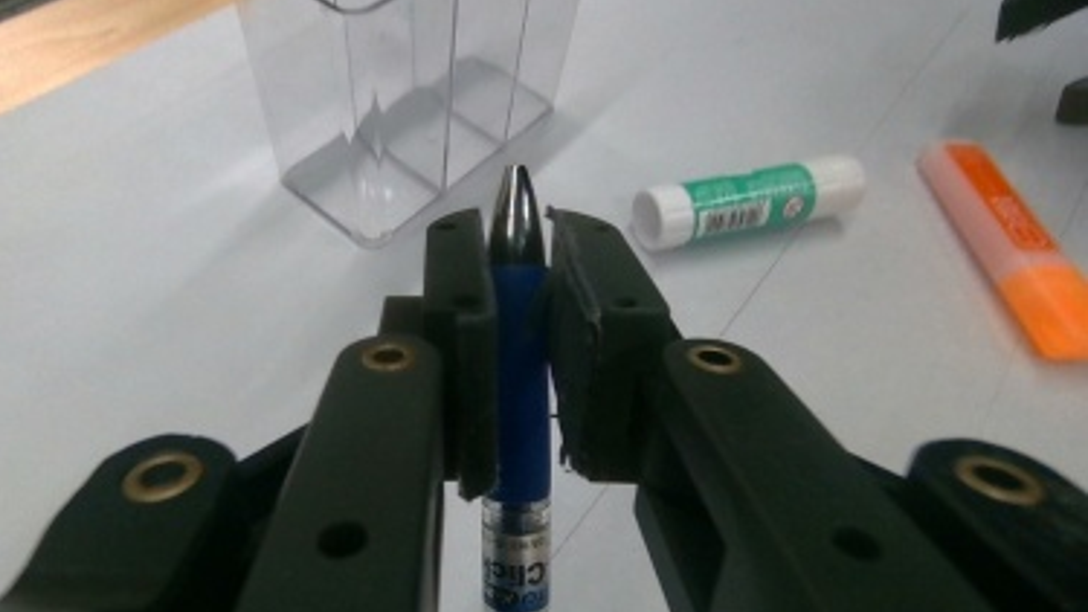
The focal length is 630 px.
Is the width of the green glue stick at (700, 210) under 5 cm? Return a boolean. True
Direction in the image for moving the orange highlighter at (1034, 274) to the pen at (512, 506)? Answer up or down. Down
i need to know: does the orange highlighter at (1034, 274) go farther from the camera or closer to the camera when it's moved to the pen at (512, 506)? Closer
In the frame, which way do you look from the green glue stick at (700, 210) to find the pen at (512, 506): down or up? Down
